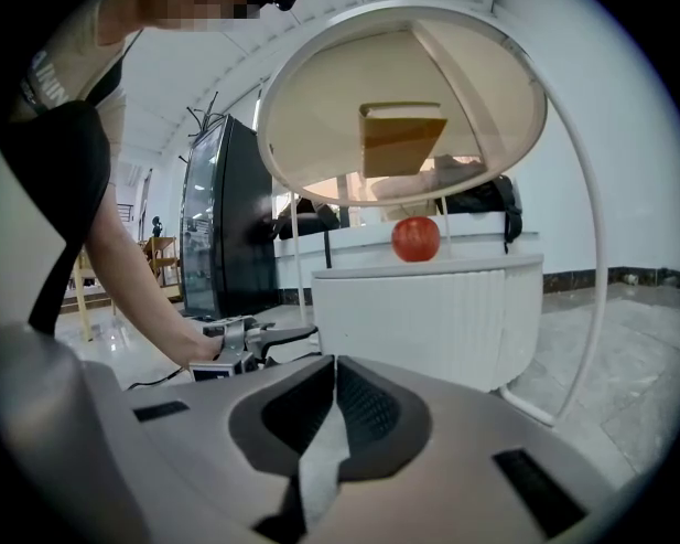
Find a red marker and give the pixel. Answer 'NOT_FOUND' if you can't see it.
NOT_FOUND

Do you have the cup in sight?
No.

What's the depth of pixel (366, 179) in this frame in cm?
46.2 cm.

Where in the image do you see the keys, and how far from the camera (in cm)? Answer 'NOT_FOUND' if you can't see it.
NOT_FOUND

